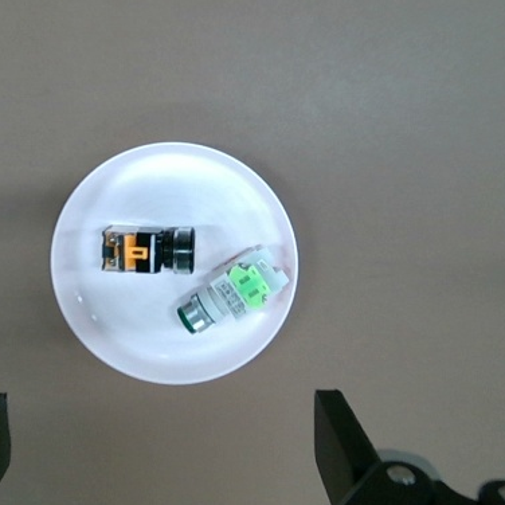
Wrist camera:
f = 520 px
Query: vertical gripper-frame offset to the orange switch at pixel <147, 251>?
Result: 8 mm up
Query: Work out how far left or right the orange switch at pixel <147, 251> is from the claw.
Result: 21 mm left
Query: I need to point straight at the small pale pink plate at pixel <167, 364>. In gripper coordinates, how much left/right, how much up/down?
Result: 9 mm left / 86 mm down
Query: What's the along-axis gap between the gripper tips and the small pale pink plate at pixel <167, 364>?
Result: approximately 230 mm
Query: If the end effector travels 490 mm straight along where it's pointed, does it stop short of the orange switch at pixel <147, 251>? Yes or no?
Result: no
